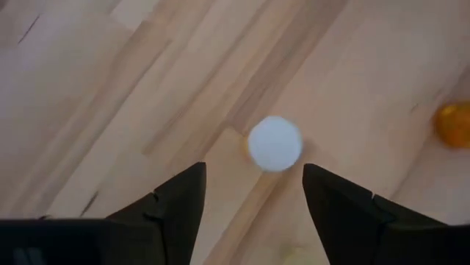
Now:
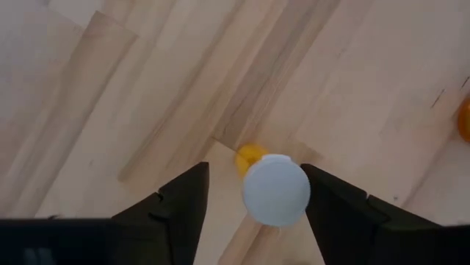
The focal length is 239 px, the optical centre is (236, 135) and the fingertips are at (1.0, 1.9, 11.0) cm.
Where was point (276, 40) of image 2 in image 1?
[282, 47]
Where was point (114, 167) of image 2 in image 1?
[139, 142]
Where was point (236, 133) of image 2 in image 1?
[244, 121]
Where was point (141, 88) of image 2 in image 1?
[169, 81]
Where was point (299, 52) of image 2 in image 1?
[300, 58]
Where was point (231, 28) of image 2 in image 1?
[247, 37]
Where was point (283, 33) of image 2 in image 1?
[287, 42]
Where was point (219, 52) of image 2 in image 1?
[235, 55]
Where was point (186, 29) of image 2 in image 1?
[210, 37]
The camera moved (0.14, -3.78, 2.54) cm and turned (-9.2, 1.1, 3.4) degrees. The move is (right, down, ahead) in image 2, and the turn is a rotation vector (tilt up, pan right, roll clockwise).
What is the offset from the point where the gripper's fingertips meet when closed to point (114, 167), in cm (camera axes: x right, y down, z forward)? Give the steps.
Match in image 1: (139, 142)
Lens distortion: small
With the camera's turn undone = (139, 142) rotated by (9.2, -1.1, -3.4) degrees = (132, 109)
Parallax in y = 109 - 167 = -58 px
Pixels from centre = 109 - 135 = -26 px
Depth = (focal length * move down - pixels from centre * move ahead) / parallax = (239 * (-3.78) - (-26) * 2.54) / (-58) = (-903.42 - (-66.04)) / (-58) = -837.38 / (-58) = 14.4 cm
Right of the camera = (x - centre x) * depth / focal length = (114 - 236) * 14.4 / 239 = -7.4 cm
Down from the camera = (y - centre y) * depth / focal length = (167 - 135) * 14.4 / 239 = 1.9 cm
From the fingertips = (right, down, depth) - fingertips = (-7.4, 1.9, 14.4) - (1.0, 1.9, 11.0) = (-8.4, 0.0, 3.4) cm
Is that point where the fingertips would close? no
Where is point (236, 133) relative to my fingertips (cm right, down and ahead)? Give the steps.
Match in image 1: (244, 121)
Lens distortion: small
With the camera's turn undone = (244, 121) rotated by (9.2, -1.1, -3.4) degrees = (238, 81)
Parallax in y = 81 - 133 = -52 px
Pixels from centre = 81 - 135 = -54 px
Depth = (focal length * move down - pixels from centre * move ahead) / parallax = (239 * (-3.78) - (-54) * 2.54) / (-52) = (-903.42 - (-137.16)) / (-52) = -766.26 / (-52) = 14.7 cm
Right of the camera = (x - centre x) * depth / focal length = (236 - 236) * 14.7 / 239 = 0.0 cm
Down from the camera = (y - centre y) * depth / focal length = (133 - 135) * 14.7 / 239 = -0.1 cm
From the fingertips = (right, down, depth) - fingertips = (0.0, -0.1, 14.7) - (1.0, 1.9, 11.0) = (-1.0, -2.0, 3.7) cm
Is that point where the fingertips would close? no
